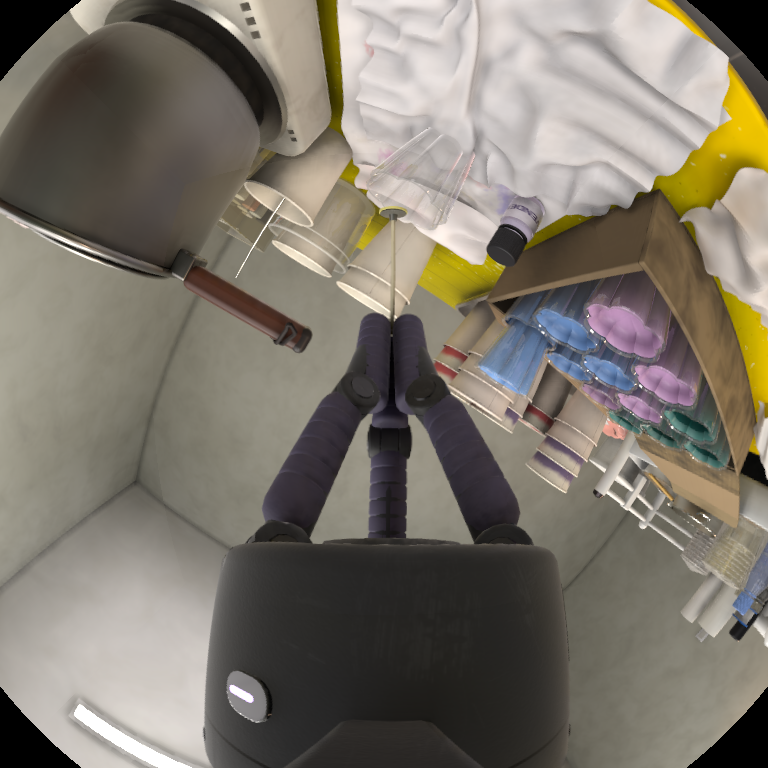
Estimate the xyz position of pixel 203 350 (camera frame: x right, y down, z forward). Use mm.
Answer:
(-999, -185, 1414)

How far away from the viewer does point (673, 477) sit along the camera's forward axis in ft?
0.771

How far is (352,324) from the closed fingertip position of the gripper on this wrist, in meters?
1.358

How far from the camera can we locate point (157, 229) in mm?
91

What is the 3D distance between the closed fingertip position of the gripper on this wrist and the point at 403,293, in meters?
0.161

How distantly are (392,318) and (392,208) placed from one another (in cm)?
5.0

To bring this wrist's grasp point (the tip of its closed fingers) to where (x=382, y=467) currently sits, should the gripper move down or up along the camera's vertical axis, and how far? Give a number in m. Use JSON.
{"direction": "down", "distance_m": 0.047}

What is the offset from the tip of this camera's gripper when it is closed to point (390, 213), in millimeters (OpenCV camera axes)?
(0, -59, -12)

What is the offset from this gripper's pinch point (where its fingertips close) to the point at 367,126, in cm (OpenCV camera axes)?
(-1.4, -15.2, 1.2)

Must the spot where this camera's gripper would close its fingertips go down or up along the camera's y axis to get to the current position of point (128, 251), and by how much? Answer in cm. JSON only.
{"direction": "up", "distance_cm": 4.0}

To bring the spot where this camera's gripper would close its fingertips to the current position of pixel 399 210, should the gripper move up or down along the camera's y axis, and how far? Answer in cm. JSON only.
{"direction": "up", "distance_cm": 5.9}

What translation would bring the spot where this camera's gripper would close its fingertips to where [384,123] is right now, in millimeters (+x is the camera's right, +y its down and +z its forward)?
(-3, -142, 1)

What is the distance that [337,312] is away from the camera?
1.434m

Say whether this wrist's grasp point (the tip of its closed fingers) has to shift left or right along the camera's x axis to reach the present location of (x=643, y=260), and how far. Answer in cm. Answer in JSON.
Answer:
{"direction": "right", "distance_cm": 9.9}

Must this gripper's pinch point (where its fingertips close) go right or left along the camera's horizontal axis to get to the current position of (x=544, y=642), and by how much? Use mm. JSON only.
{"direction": "right", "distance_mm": 21}

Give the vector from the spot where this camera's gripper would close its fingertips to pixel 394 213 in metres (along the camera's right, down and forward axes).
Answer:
(0.001, -0.059, -0.012)

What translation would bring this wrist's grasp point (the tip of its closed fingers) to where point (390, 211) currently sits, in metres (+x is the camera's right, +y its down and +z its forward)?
(0.000, -0.059, -0.014)

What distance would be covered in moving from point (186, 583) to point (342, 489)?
44.92 inches

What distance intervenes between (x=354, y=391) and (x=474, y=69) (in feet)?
0.475

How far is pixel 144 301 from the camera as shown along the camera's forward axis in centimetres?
96.0
